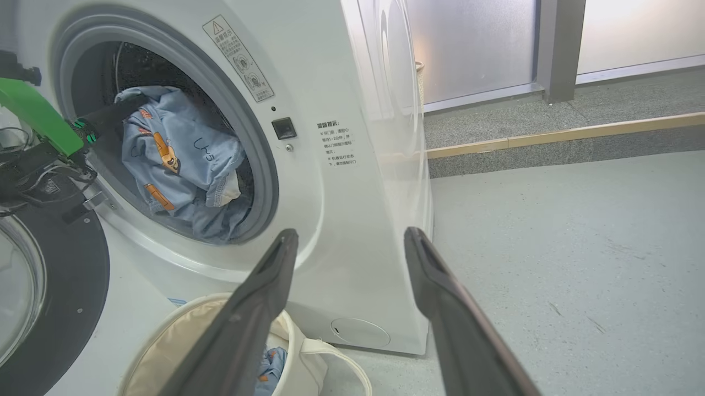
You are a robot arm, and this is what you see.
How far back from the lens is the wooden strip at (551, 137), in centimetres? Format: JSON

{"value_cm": 73.6}

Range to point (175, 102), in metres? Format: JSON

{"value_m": 0.325}

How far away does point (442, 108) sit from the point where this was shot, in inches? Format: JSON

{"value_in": 37.7}

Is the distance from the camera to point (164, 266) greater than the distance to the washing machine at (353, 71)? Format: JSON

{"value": true}

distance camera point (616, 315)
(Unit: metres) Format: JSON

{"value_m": 0.433}

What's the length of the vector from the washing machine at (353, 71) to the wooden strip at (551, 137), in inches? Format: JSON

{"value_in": 30.3}

